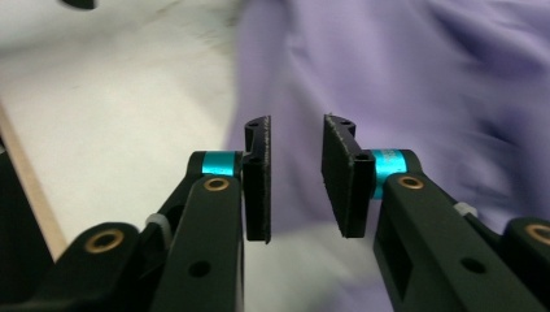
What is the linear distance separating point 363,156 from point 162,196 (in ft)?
0.358

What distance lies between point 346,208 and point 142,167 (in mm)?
123

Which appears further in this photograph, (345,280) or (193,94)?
(193,94)

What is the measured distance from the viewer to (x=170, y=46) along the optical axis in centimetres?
21.9

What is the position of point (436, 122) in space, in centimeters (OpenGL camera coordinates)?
(9.3, 1.9, -16.2)

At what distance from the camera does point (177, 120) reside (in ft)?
0.577

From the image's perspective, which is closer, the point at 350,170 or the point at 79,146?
the point at 350,170

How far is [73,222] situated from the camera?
0.475ft

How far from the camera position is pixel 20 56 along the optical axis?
23.0 cm

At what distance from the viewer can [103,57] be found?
219 millimetres

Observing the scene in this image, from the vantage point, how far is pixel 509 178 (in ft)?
0.455

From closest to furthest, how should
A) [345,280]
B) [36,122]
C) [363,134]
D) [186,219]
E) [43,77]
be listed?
[186,219], [345,280], [363,134], [36,122], [43,77]

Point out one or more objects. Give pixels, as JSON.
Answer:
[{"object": "blurred shorts", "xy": [401, 78]}]

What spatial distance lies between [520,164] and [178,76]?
0.684 feet

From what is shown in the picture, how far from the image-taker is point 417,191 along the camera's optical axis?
7.0cm

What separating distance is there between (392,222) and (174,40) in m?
0.215

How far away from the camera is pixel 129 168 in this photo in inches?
6.30

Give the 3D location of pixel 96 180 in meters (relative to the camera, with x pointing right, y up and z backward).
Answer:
(-0.100, -0.014, -0.158)
